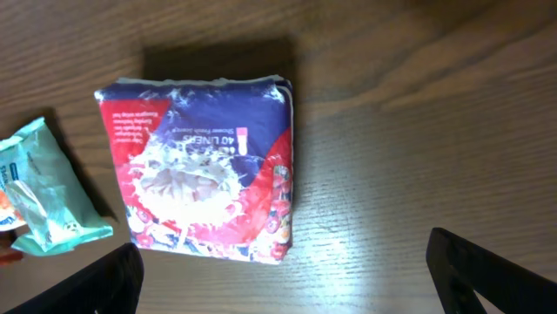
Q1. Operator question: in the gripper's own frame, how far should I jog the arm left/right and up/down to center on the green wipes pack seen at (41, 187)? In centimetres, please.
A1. Go 20.5 cm to the left and 5.5 cm down.

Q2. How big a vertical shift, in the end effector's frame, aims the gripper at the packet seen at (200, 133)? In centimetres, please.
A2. Offset is 1.1 cm up.

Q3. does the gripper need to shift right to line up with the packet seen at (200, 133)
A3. nope

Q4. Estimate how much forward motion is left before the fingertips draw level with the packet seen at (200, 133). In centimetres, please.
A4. Around 9.1 cm to go.

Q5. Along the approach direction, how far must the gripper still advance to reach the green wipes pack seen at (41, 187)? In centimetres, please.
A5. 13.7 cm ahead.

